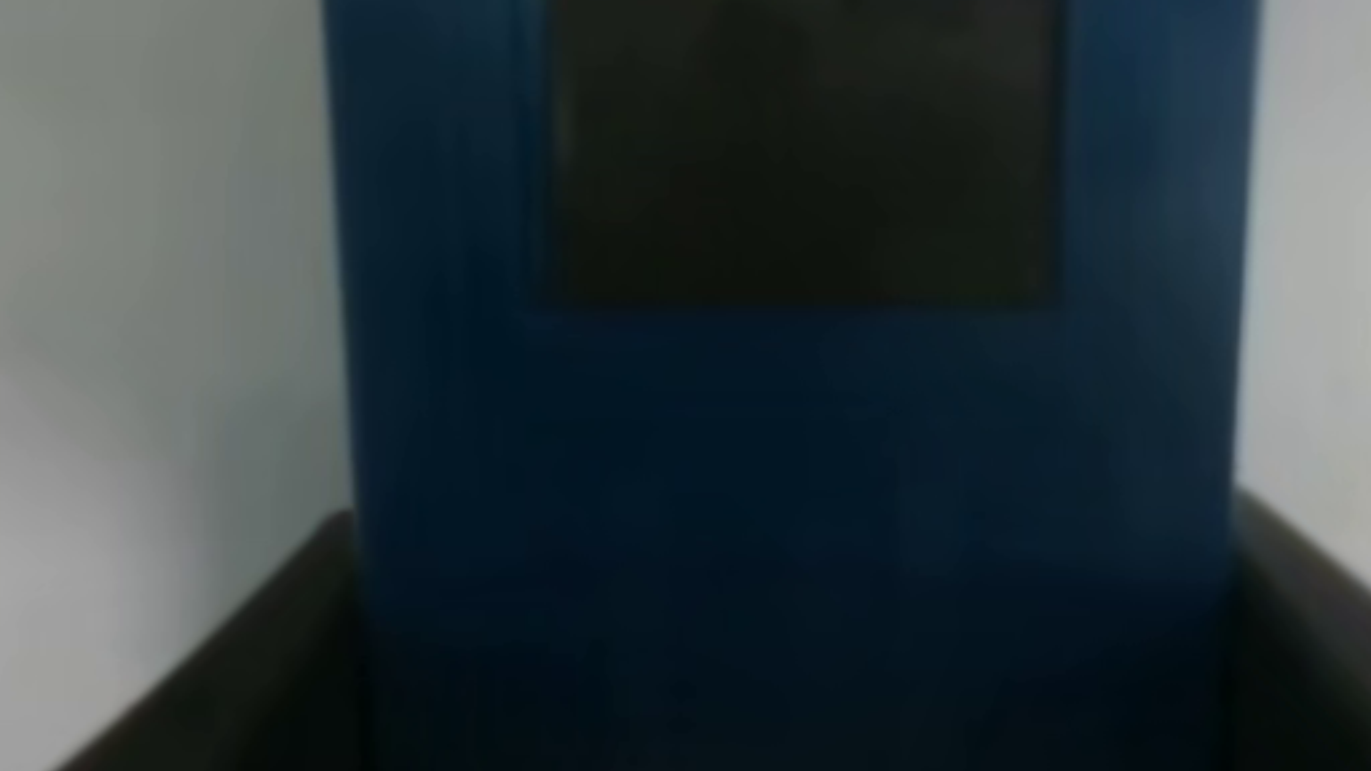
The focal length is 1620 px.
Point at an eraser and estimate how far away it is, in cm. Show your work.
Position in the image: (791, 6)
Edges: (349, 334), (1238, 334)
Size in pixels = 1238 - 349 = 889 px
Physical size ≈ 5.2 cm
Distance from the camera = focal length × physical size / size in pixels = 1620 × 5.2 / 889 = 9.5 cm
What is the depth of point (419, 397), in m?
0.096
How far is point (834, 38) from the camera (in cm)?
9.2
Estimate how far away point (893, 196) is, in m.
0.094
